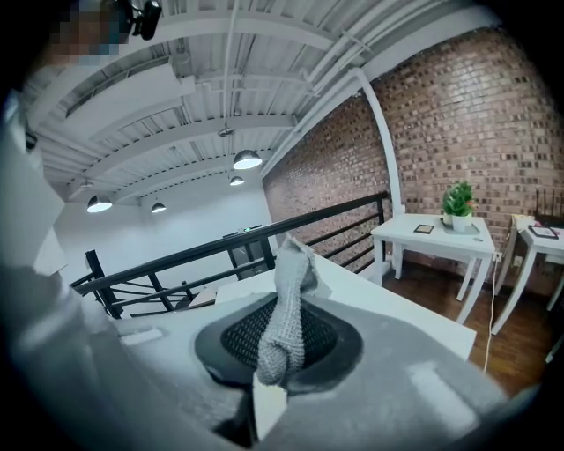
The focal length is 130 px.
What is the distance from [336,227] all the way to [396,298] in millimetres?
2269

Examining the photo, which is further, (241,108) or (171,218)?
(171,218)

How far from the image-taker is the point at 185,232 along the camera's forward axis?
15.107 ft

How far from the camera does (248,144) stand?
11.316ft

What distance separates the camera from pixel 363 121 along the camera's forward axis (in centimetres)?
129.7

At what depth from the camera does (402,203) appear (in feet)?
3.966

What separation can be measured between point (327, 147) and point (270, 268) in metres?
2.180

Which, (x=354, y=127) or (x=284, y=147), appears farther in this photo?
(x=284, y=147)

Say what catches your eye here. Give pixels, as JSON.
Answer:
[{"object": "grey cloth", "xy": [286, 308]}]

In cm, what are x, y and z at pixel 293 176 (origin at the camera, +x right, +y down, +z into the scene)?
(26.6, -133.7, 345.1)

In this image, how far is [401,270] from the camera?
1.148 metres

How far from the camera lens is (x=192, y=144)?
2479mm

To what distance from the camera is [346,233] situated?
2241mm

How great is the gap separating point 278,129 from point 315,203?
1843 mm

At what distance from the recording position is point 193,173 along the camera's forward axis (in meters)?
3.444

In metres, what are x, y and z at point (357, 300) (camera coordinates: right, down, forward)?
(0.249, 0.251, 0.378)

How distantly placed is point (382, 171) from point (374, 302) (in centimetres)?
164.1

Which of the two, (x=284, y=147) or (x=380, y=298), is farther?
(x=284, y=147)
